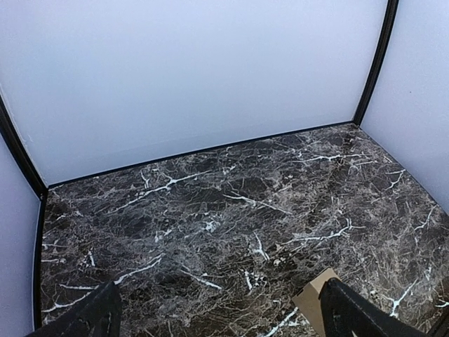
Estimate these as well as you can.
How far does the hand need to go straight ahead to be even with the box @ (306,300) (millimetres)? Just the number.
166
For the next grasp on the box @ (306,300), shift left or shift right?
right
